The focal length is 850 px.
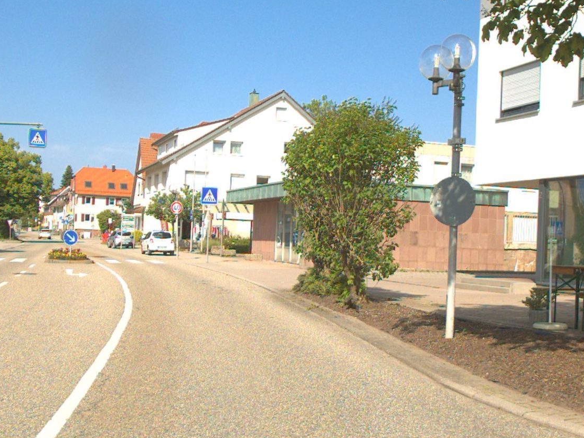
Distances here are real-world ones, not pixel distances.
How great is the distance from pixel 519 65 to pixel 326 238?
8.00 m

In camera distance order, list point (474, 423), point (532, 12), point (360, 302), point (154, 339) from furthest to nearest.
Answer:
point (360, 302), point (154, 339), point (532, 12), point (474, 423)

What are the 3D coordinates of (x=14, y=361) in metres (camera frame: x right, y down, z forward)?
(-3.03, 1.49, 9.18)

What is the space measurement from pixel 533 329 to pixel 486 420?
456cm

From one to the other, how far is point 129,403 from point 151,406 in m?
0.31

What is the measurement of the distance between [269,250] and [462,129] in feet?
105

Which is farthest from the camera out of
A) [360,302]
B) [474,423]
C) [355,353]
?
[360,302]

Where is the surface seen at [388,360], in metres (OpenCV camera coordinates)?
(1.13, 1.57, 9.93)

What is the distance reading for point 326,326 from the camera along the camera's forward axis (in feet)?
43.8

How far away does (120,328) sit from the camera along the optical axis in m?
12.6

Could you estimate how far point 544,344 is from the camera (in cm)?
965

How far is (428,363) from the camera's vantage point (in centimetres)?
938

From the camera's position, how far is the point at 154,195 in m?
74.1

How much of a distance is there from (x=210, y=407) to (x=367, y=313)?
7.49 m

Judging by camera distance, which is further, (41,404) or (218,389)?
(218,389)

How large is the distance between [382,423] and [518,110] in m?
17.0

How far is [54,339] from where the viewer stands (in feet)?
36.4

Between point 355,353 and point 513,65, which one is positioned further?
point 513,65

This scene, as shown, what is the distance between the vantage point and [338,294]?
17.6m

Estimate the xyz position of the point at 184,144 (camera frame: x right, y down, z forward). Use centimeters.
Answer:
(-876, -580, 6920)

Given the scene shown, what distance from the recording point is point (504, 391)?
7.82 meters

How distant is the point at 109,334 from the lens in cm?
1176
